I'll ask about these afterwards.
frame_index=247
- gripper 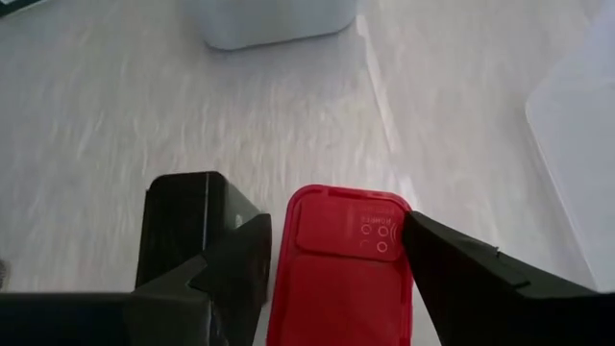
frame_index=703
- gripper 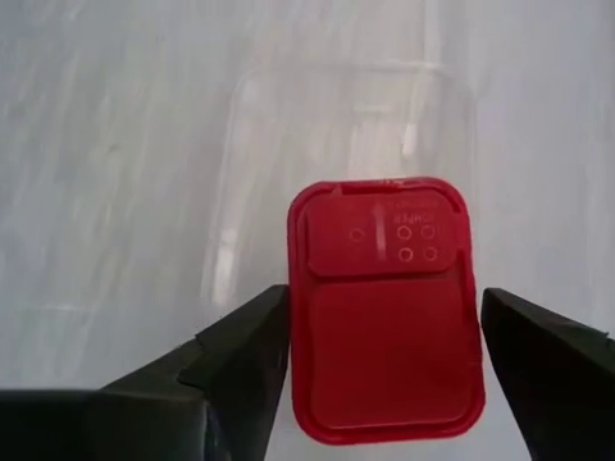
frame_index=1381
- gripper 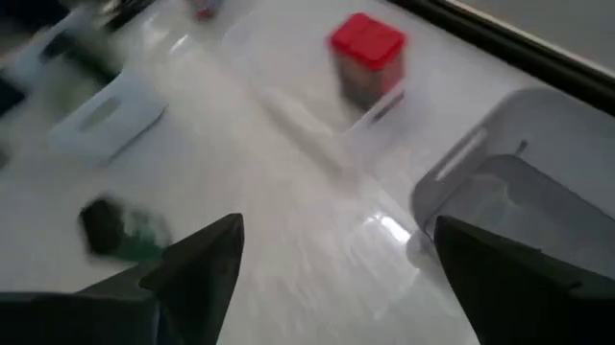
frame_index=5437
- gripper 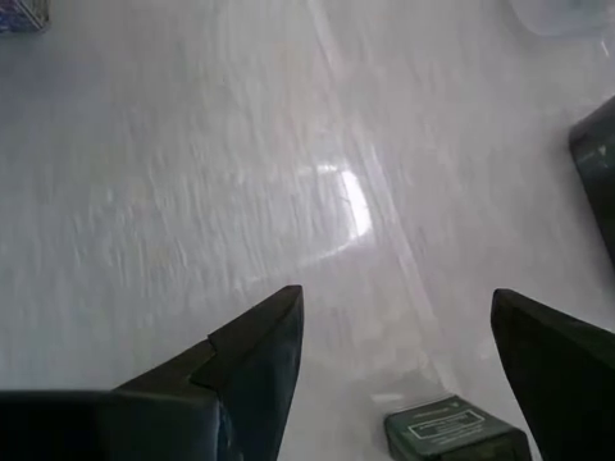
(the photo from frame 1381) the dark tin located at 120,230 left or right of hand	Left
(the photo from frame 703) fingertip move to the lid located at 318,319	Left: 1.8 cm / down: 0.0 cm / back: 0.8 cm
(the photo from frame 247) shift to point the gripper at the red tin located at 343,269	Right: 0.0 cm / down: 1.3 cm
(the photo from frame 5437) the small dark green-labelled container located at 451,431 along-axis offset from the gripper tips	8.6 cm
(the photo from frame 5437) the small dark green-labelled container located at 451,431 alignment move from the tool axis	Right: 4.2 cm / down: 13.5 cm
